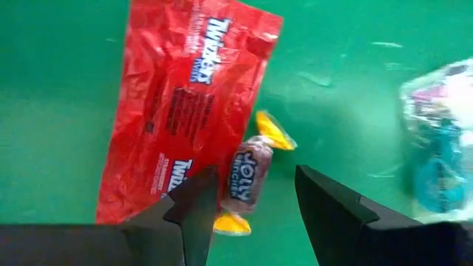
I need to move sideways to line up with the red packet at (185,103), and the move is 0.031 m to the left.
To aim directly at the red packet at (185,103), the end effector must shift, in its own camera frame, up.
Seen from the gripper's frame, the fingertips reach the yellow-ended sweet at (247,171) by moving 0.006 m to the left, 0.007 m up and 0.009 m back.
